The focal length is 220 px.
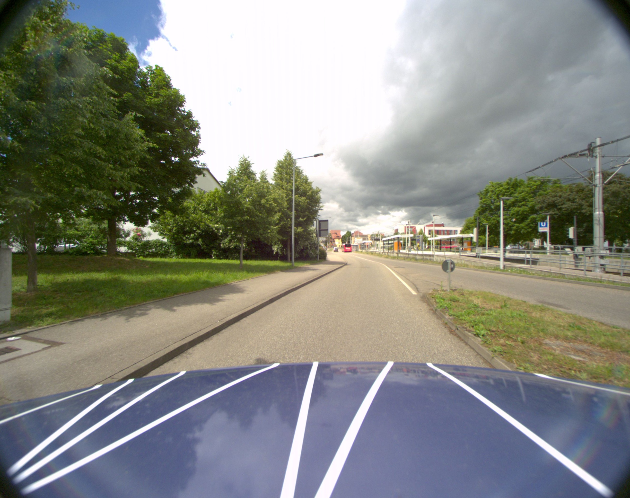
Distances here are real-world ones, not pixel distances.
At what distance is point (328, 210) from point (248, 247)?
878 cm

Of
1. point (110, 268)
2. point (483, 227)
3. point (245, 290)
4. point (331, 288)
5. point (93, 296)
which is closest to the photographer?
point (93, 296)

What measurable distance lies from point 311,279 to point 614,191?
30648mm

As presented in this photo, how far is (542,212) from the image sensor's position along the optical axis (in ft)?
85.7

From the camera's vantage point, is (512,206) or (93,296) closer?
(93,296)

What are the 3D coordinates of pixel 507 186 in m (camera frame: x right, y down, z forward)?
(31.63, -10.76, 36.50)

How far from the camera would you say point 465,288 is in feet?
27.7

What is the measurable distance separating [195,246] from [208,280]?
1431 cm

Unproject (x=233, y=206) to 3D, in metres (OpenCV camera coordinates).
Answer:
(-5.29, -2.91, 14.20)

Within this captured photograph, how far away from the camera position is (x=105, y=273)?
31.3ft

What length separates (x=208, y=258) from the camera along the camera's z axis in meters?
21.4

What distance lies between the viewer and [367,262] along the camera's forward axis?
81.9 feet

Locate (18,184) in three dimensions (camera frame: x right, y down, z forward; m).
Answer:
(-6.24, -1.39, 4.64)

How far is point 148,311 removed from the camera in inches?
215

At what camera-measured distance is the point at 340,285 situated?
9.72m

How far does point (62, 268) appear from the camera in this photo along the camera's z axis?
31.1 ft

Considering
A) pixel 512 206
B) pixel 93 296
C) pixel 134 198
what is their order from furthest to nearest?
pixel 512 206, pixel 134 198, pixel 93 296

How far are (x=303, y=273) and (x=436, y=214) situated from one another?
53.2 ft

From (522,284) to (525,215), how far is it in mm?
32200

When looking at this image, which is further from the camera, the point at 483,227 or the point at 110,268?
the point at 483,227

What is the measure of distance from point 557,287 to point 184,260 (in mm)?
22598

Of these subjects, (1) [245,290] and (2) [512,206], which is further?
(2) [512,206]

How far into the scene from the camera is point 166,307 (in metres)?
5.84
